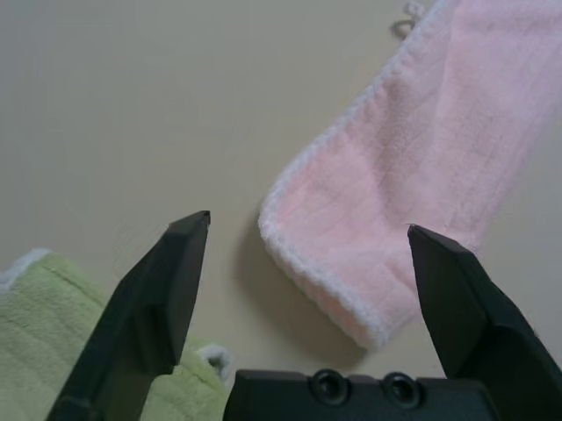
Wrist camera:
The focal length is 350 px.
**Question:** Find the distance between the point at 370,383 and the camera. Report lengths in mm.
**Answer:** 62 mm

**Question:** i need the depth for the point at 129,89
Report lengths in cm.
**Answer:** 28.3 cm

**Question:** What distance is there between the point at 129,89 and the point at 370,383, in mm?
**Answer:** 294 mm

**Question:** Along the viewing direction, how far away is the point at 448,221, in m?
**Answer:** 0.200 m

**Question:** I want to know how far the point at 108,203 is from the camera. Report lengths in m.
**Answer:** 0.236 m

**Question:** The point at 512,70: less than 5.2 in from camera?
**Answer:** no

